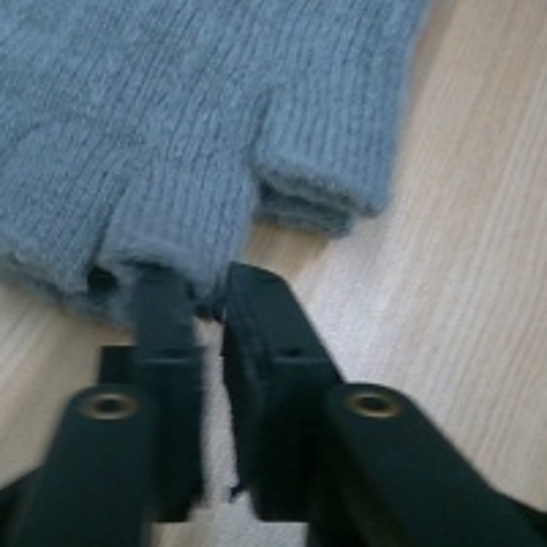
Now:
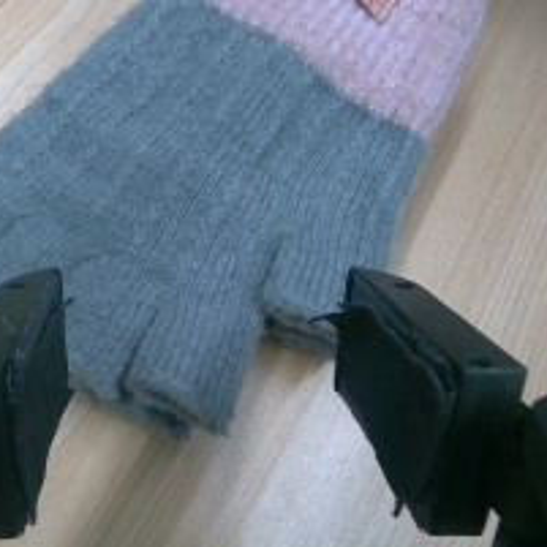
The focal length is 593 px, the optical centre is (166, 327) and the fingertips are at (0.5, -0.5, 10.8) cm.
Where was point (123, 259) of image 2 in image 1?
[80, 124]
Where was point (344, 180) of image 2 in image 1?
[341, 18]
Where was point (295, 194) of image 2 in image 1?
[283, 37]
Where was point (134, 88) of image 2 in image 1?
out of view
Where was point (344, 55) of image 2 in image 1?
out of view
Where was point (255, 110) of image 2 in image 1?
out of view
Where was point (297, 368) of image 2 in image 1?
[296, 253]
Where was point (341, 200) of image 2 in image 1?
[339, 41]
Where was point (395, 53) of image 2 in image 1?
out of view
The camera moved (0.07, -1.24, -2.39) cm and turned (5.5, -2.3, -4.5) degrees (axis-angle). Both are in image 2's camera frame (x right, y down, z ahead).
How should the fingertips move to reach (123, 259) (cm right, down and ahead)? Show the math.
In image 1: (80, 124)
Lens distortion: small
Without the rotation = (80, 124) rotated by (-5.5, 2.3, 4.5) degrees = (120, 182)
Parallax in y = 182 − 259 = -77 px
Pixels from centre = 182 − 327 = -145 px
Depth = (focal length × move down − pixels from centre × move ahead) / parallax = (593 × (-1.24) − (-145) × (-2.39)) / (-77) = (-735.32 − 346.55) / (-77) = -1081.87 / (-77) = 14.1 cm
Right of the camera = (x − centre x) × depth / focal length = (123 − 166) × 14.1 / 593 = -1.0 cm
Down from the camera = (y − centre y) × depth / focal length = (259 − 327) × 14.1 / 593 = -1.6 cm
Offset = (right, down, depth) − fingertips = (-1.0, -1.6, 14.1) − (0.5, -0.5, 10.8) = (-1.5, -1.1, 3.3) cm
Between the fingers? no
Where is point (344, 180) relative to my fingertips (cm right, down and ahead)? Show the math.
In image 1: (341, 18)
Lens distortion: small
Without the rotation = (341, 18) rotated by (-5.5, 2.3, 4.5) degrees = (380, 98)
Parallax in y = 98 − 180 = -82 px
Pixels from centre = 98 − 327 = -229 px
Depth = (focal length × move down − pixels from centre × move ahead) / parallax = (593 × (-1.24) − (-229) × (-2.39)) / (-82) = (-735.32 − 547.31) / (-82) = -1282.63 / (-82) = 15.6 cm
Right of the camera = (x − centre x) × depth / focal length = (344 − 166) × 15.6 / 593 = 4.7 cm
Down from the camera = (y − centre y) × depth / focal length = (180 − 327) × 15.6 / 593 = -3.9 cm
Offset = (right, down, depth) − fingertips = (4.7, -3.9, 15.6) − (0.5, -0.5, 10.8) = (4.2, -3.4, 4.8) cm
Between the fingers? no
